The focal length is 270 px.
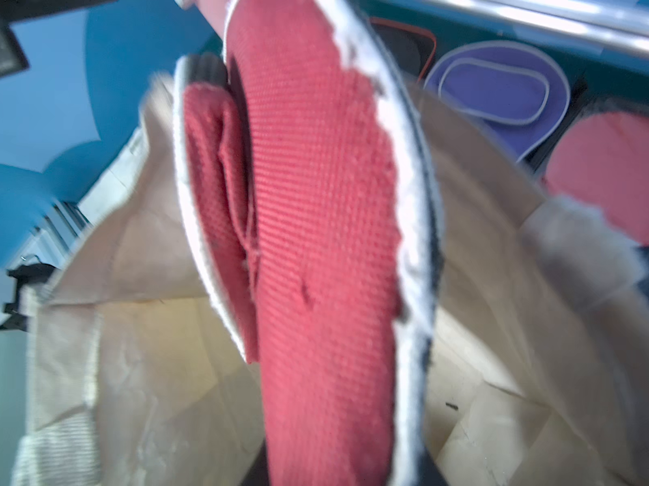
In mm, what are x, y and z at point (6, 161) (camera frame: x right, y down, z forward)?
(-668, -160, 572)

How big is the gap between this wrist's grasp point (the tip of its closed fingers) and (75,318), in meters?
0.176

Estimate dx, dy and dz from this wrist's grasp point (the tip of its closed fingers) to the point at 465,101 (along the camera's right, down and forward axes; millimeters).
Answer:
(212, -249, 308)

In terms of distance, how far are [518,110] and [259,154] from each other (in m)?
0.457

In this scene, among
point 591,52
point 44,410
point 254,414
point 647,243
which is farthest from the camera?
point 591,52

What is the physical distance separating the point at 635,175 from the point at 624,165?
0.59 inches

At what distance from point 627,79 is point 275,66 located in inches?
21.55

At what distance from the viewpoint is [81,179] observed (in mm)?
687

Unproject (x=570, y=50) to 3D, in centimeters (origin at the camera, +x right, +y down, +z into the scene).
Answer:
(35.5, -25.9, 37.9)

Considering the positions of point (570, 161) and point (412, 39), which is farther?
point (412, 39)

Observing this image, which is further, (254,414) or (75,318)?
(75,318)

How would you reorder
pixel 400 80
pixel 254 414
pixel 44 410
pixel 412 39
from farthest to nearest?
pixel 412 39 → pixel 44 410 → pixel 254 414 → pixel 400 80

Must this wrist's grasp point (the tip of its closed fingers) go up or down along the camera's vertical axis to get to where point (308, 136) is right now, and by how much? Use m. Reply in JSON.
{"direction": "up", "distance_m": 0.067}

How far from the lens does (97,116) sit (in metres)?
0.638

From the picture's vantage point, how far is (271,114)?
0.060 m

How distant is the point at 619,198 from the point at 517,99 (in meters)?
0.173

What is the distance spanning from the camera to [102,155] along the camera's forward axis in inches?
27.10

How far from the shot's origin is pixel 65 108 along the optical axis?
591 mm

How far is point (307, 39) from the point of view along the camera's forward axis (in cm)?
5.5

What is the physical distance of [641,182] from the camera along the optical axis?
31.4cm

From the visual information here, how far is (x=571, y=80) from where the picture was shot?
378 mm

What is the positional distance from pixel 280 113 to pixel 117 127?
0.835m

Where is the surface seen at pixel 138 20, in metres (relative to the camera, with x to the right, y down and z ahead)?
(-0.414, -0.460, 0.589)

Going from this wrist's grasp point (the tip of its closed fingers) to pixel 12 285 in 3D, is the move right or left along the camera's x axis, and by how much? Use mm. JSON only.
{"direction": "left", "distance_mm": 445}

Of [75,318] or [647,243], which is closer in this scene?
[75,318]

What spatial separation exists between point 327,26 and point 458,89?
45.4 centimetres

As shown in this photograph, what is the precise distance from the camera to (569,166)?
340 mm
